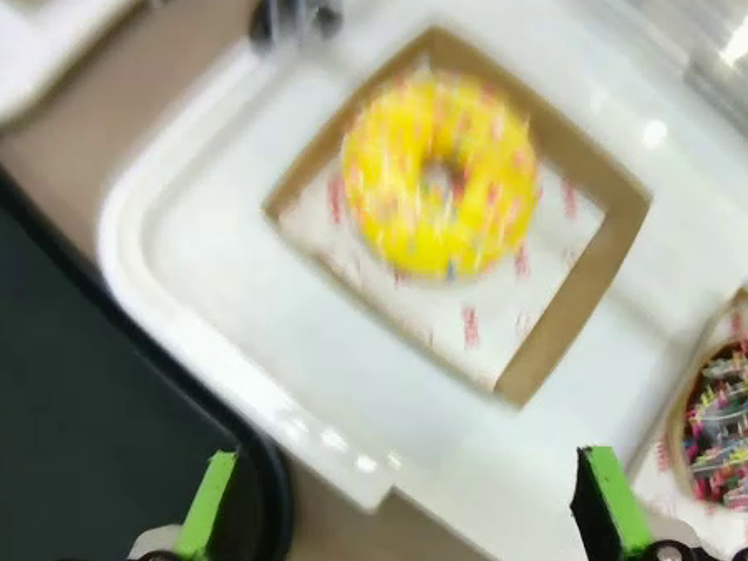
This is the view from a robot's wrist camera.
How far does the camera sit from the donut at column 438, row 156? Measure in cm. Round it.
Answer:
~27 cm
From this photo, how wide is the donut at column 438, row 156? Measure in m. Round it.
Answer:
~0.09 m
